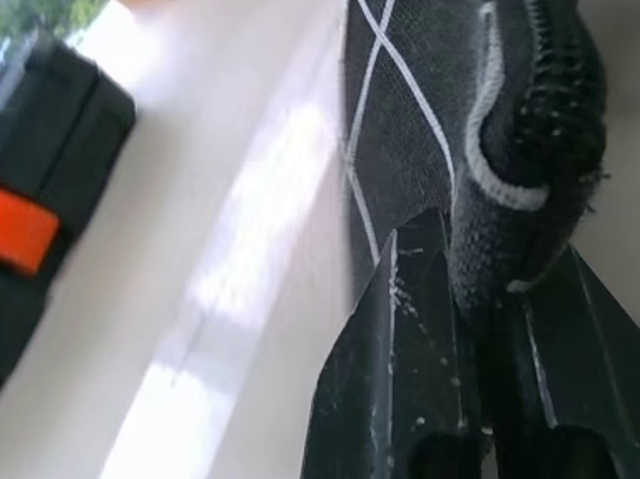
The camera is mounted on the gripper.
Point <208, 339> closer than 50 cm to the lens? Yes
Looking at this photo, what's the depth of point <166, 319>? Around 23.8 cm
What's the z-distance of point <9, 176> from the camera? Around 29.7 cm
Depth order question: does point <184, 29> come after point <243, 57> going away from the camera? Yes
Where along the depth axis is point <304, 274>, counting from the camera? Around 19.7 cm
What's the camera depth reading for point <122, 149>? Around 35.3 cm
